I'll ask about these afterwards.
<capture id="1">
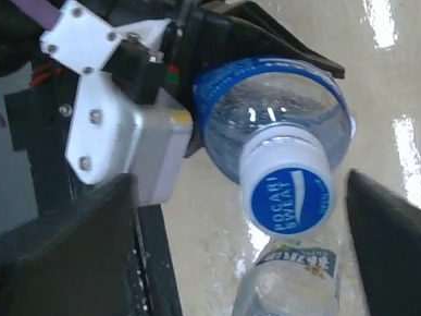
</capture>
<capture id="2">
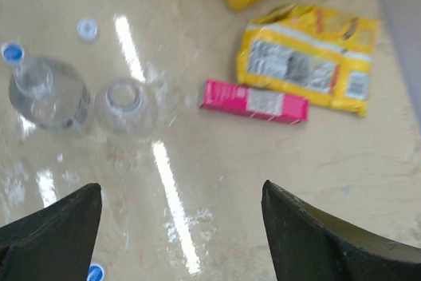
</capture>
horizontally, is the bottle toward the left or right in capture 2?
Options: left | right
left
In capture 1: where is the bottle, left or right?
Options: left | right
right
